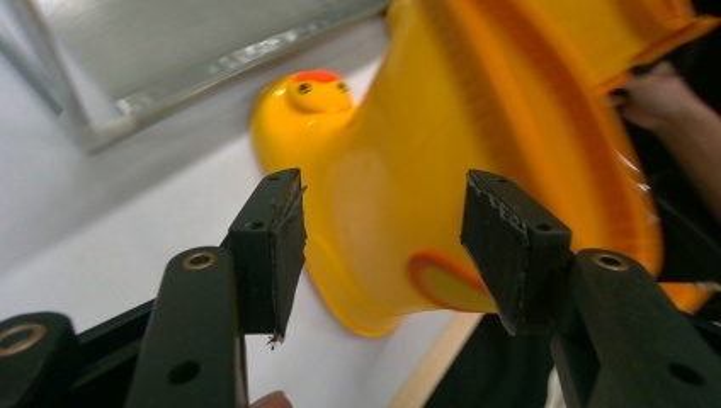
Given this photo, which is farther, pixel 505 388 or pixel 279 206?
pixel 505 388

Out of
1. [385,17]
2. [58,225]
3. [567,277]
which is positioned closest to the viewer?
[567,277]

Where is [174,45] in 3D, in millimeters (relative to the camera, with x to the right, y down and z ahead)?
(-148, -127, 292)

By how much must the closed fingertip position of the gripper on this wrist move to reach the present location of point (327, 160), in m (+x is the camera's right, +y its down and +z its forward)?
(-0.027, -0.025, 0.139)

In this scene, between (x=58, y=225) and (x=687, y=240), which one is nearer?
(x=58, y=225)

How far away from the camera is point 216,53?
30.2 cm

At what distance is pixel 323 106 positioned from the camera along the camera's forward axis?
26.1cm

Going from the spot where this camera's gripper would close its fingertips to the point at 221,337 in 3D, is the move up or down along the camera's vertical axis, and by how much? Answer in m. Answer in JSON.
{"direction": "down", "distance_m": 0.025}

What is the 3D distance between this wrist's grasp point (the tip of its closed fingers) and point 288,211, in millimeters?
29

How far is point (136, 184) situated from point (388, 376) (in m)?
0.213

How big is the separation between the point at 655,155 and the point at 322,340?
521 millimetres

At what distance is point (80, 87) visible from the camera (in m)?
0.253

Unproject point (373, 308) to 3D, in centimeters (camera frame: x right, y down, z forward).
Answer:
(0.8, 6.7, 23.6)

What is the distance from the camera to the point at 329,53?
1.149 feet

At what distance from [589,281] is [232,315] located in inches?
2.49

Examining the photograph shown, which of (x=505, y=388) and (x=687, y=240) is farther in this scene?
(x=687, y=240)

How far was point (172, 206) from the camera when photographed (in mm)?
246

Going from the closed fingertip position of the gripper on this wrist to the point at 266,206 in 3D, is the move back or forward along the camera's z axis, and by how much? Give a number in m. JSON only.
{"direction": "back", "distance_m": 0.021}

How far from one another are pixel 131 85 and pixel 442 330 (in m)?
0.293

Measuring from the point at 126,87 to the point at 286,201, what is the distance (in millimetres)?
243

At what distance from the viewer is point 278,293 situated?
0.081 meters

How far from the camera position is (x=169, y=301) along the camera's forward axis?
6.3cm

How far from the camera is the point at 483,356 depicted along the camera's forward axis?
28.7cm

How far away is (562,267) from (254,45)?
31.5 centimetres

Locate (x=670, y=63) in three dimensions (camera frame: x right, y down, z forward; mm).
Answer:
(354, -161, 419)

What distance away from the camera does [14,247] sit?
206mm

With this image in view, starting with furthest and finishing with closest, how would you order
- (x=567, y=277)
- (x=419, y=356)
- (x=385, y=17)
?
(x=385, y=17), (x=419, y=356), (x=567, y=277)
